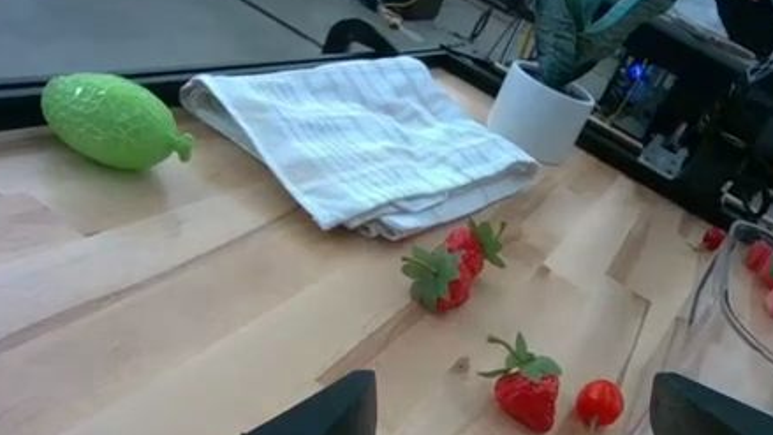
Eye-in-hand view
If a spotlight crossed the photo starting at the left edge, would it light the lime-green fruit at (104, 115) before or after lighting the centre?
before

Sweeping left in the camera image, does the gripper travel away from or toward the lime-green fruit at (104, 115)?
toward

